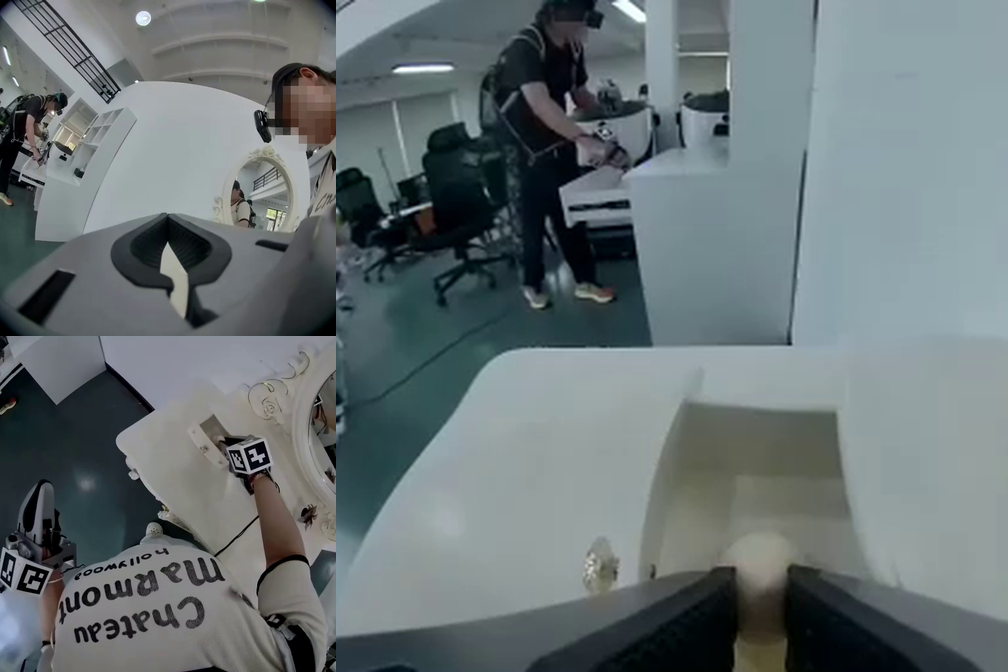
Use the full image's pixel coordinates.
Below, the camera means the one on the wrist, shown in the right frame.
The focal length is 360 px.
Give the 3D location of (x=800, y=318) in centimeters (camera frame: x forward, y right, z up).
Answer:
(124.7, 45.8, 7.2)

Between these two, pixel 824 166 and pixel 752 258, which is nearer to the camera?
pixel 824 166

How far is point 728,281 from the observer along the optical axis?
1.425 m

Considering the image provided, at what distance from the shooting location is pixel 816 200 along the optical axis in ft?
3.062

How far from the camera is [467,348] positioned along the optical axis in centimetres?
207.6

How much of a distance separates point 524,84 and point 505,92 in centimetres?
11.4

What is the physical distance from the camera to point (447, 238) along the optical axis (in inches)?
97.31

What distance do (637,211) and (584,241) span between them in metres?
0.973

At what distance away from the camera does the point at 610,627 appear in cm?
6.2

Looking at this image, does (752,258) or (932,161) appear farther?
(752,258)

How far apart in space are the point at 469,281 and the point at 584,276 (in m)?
1.142

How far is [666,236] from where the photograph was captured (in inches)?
53.52

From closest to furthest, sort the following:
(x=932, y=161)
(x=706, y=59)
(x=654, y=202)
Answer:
(x=932, y=161)
(x=654, y=202)
(x=706, y=59)

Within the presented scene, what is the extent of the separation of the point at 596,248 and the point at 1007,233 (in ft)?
9.164

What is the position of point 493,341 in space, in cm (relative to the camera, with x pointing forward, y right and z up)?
(209.4, -103.6, -1.9)

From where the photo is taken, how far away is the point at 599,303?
7.504 ft

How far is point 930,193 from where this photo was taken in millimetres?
306
